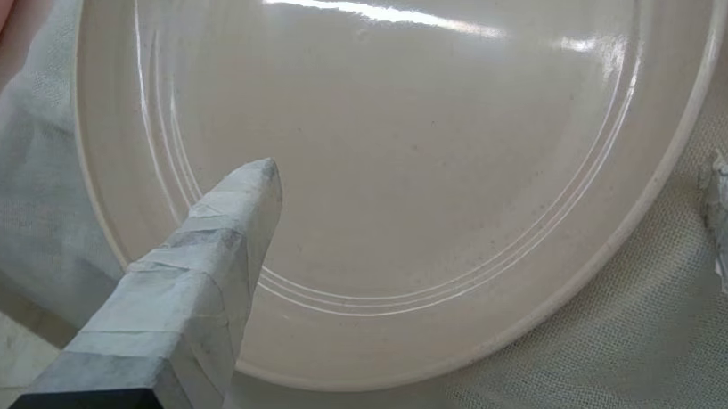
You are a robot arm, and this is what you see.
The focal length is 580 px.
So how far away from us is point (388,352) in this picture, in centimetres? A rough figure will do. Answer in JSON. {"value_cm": 15}
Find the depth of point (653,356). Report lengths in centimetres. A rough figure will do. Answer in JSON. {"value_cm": 13}
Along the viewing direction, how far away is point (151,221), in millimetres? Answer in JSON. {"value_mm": 200}
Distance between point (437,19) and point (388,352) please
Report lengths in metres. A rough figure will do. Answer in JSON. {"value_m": 0.09}
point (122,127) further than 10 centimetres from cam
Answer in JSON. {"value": true}
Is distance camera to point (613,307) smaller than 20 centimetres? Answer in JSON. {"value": true}
